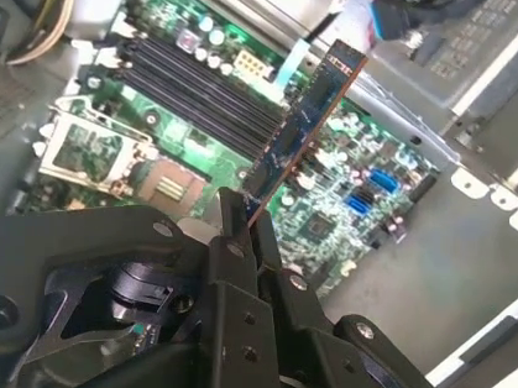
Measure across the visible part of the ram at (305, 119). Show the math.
Actual size ≈ 5.4 cm
Edge pixels: (246, 209), (352, 49)
Size in the image = sqrt((352 - 246)^2 + (209 - 49)^2) = 192 px
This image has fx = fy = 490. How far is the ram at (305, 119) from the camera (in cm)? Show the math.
Depth = focal length * actual size / size in the image = 490 * 5.4 / 192 = 13.8 cm
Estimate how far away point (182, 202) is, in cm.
36.2
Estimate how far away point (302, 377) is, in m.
0.092
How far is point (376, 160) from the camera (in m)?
0.346
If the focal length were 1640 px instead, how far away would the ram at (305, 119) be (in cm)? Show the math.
Depth = focal length * actual size / size in the image = 1640 * 5.4 / 192 = 46.1 cm
